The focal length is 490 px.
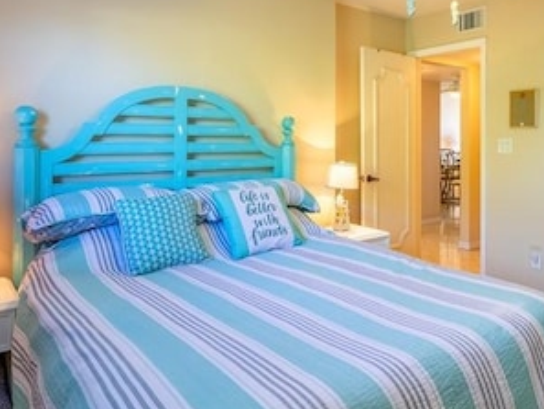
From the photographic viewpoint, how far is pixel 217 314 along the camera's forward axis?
1.68 meters

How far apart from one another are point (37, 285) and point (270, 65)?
6.47 ft

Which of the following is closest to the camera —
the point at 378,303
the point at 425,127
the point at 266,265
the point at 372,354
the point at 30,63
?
the point at 372,354

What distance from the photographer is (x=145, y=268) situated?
2.23 metres

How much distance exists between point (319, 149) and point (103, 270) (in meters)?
1.89

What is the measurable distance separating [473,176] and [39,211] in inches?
173

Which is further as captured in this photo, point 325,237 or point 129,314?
point 325,237

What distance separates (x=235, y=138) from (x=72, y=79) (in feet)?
3.14

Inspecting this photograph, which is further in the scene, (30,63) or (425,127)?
(425,127)

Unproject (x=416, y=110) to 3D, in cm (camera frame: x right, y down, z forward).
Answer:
(133, -85, 420)

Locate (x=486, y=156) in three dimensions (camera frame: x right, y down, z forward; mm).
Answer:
(1744, -384, 3666)

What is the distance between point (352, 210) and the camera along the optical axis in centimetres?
402

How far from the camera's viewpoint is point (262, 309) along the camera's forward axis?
170 cm

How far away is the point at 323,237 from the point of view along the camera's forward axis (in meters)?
2.75

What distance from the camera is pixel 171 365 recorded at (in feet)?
4.34

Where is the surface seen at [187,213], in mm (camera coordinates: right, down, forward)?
(-370, 32, 2432)

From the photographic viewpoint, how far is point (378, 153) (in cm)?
400

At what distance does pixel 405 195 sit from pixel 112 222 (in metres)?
2.61

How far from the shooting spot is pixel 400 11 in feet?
13.1

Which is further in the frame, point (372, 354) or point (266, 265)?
point (266, 265)

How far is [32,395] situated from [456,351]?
130cm

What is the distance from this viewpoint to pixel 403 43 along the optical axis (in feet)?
14.0

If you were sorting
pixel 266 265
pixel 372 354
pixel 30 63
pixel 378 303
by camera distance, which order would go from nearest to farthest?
pixel 372 354 < pixel 378 303 < pixel 266 265 < pixel 30 63
